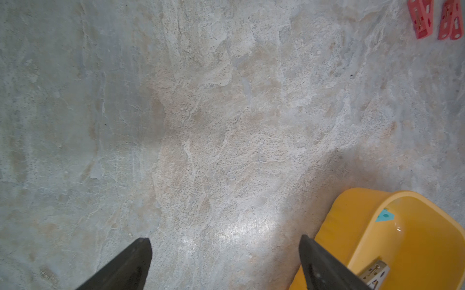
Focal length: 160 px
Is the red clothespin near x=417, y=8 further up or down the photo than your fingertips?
Up.
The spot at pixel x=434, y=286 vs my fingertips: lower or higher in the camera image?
Lower.
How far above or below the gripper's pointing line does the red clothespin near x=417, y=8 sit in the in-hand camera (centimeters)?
Up by 15.2 centimetres.
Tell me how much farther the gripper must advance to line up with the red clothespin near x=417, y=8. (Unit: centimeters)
Approximately 23.4 centimetres.
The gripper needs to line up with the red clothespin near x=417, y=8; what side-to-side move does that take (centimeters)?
Right by 27.4 centimetres.
